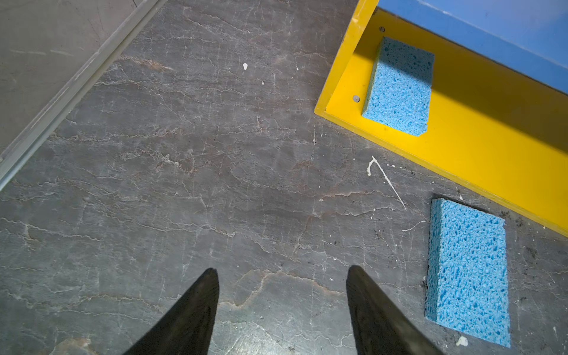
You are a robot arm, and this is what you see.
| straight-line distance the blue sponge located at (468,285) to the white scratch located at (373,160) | 149 millimetres |
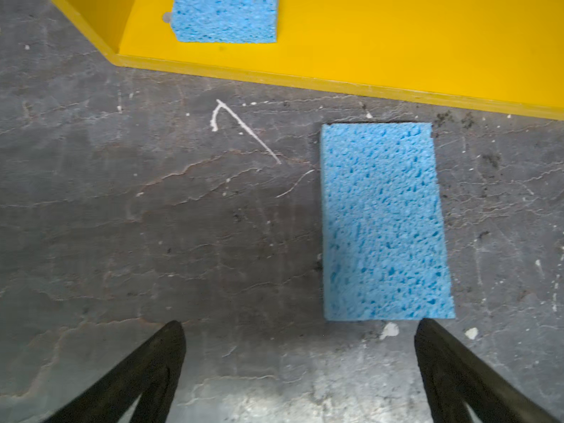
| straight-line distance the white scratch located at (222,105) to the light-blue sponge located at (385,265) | 160 millimetres |
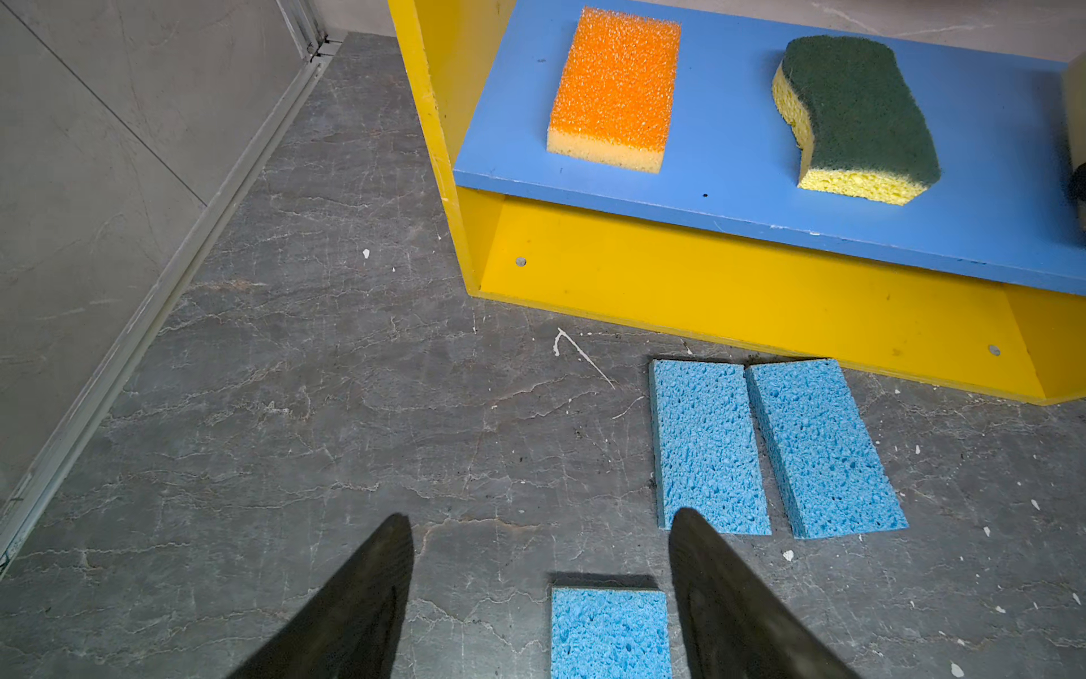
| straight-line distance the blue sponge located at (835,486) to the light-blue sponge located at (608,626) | 188 millimetres |
